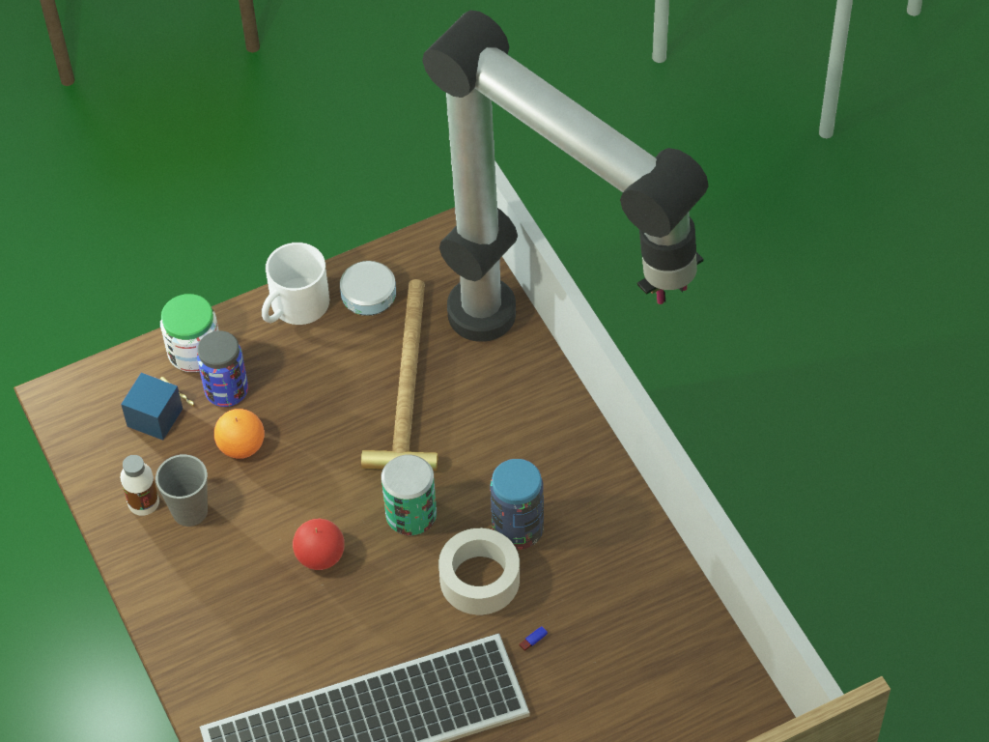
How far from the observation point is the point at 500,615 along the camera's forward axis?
133.04 inches

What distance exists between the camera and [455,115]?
10.670ft

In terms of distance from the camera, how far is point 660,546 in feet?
11.277

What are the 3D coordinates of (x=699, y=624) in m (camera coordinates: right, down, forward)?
(0.289, 0.357, 3.364)

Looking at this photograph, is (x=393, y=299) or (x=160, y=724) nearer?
(x=393, y=299)

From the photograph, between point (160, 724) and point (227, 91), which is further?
point (227, 91)

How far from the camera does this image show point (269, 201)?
4652mm

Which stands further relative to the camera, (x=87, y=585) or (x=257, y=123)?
(x=257, y=123)

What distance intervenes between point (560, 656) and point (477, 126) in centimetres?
74.6

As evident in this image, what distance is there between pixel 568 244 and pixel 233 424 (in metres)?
1.247

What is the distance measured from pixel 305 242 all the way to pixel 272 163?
0.682ft

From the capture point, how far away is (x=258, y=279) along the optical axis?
4546 mm

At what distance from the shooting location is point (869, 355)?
14.493 feet

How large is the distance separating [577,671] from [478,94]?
0.810 m

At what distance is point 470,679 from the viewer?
10.843ft

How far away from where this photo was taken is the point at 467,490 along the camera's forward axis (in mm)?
3497

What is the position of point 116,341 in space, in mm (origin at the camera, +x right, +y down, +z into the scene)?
(-707, -55, 4473)

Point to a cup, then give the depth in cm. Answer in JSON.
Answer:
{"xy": [183, 488], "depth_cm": 348.1}

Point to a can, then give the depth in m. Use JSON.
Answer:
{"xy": [368, 288], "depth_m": 3.664}
